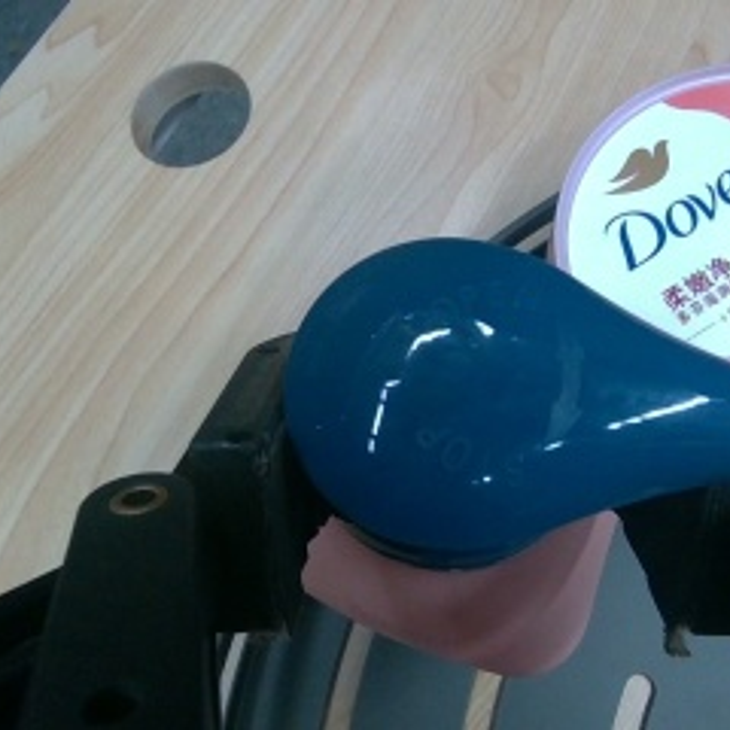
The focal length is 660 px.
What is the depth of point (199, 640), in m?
0.054
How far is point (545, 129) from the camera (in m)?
0.242
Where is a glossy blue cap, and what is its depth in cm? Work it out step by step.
Location: (503, 412)
Opposite edges: (299, 451), (661, 335)
Size in pixels = √((661 - 299)² + (451 - 335)²) = 380 px
True size ≈ 4.6 cm
Distance = focal length × true size / size in pixels = 660 × 4.6 / 380 = 8.0 cm
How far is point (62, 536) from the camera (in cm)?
21.9
